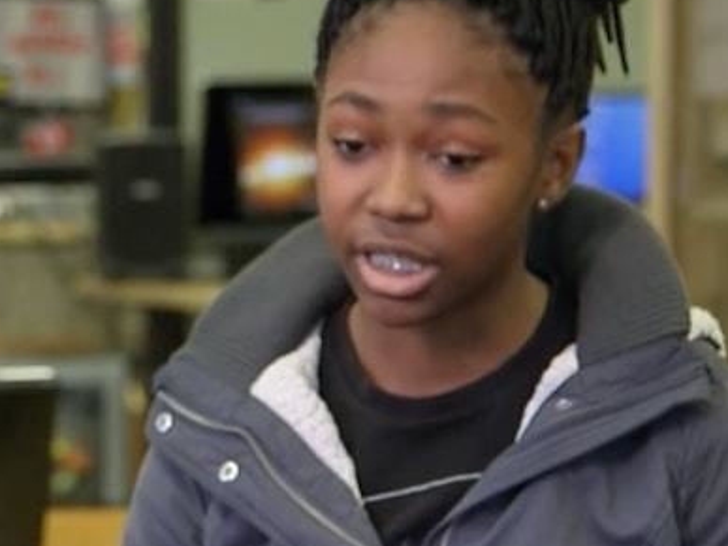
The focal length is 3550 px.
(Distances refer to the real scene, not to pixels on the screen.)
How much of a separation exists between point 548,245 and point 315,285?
14 centimetres

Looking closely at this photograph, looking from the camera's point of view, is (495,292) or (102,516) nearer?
(495,292)

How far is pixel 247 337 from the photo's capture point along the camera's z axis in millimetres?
2075

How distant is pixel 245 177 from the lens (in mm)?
9511

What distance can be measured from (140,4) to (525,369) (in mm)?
7756

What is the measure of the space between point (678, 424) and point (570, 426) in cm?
6

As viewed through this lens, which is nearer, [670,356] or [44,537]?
[670,356]

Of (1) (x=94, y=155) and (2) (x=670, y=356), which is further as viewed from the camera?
(1) (x=94, y=155)

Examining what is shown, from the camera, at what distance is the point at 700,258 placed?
601cm

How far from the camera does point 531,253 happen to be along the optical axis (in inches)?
82.9

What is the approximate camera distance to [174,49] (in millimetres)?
9684

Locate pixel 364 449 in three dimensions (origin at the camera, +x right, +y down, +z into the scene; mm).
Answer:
(0, 100, 2023)

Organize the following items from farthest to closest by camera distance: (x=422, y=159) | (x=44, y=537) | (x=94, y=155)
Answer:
(x=94, y=155)
(x=44, y=537)
(x=422, y=159)

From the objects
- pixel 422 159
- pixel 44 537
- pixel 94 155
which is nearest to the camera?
pixel 422 159

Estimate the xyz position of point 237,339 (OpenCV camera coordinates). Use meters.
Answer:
(-0.07, 0.04, 2.08)

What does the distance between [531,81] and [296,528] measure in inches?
10.9

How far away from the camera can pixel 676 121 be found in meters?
5.99

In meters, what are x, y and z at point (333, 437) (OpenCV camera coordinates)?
(-0.02, 0.09, 2.01)

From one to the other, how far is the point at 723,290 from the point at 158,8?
3.89 meters

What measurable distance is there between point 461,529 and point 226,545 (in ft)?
0.45

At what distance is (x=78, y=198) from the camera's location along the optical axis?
9.55m

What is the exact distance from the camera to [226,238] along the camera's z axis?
9.53 meters

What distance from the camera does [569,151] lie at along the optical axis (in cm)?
202
